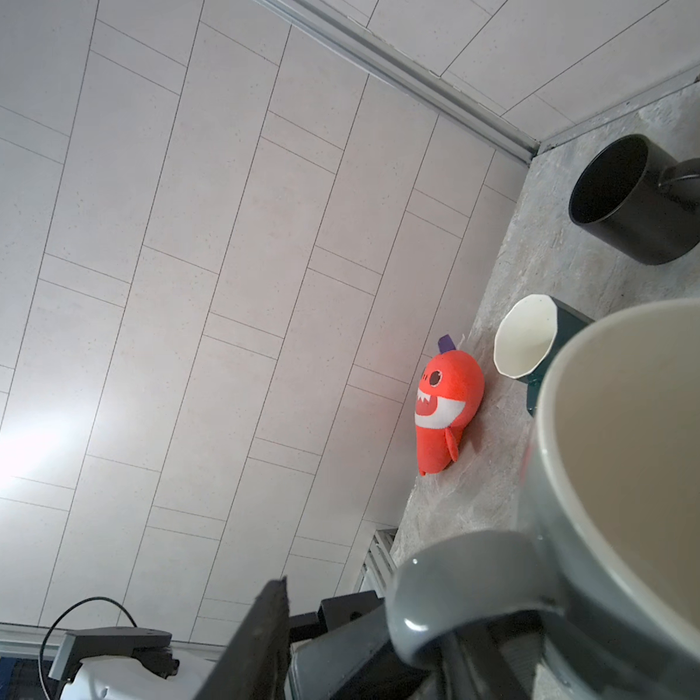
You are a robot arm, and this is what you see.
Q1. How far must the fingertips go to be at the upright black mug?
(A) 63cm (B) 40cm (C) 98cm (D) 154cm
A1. B

